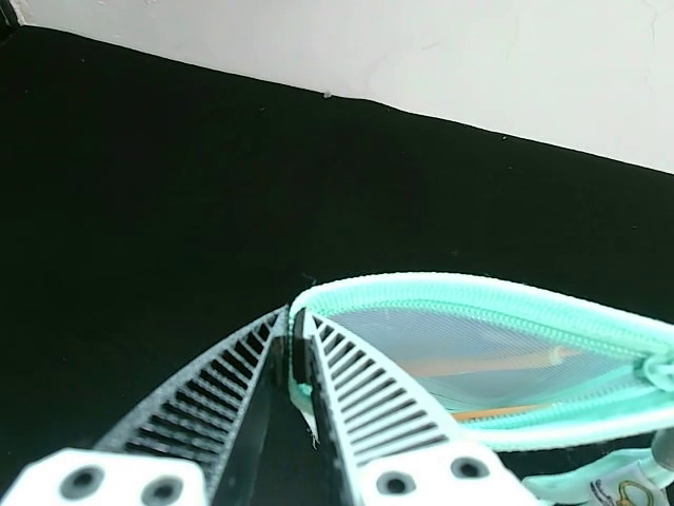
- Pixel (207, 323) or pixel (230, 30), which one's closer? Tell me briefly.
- Pixel (207, 323) is nearer the lens.
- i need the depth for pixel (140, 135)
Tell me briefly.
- Its depth is about 50.7 centimetres.
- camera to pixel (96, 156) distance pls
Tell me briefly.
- 49.1 centimetres from the camera.
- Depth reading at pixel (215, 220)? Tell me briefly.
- Pixel (215, 220) sits about 46.6 centimetres away.
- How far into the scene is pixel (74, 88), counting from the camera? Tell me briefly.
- 53.5 centimetres or so.
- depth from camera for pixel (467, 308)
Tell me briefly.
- Its depth is about 15.5 centimetres.
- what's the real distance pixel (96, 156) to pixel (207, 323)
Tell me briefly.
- My estimate is 22.5 centimetres.
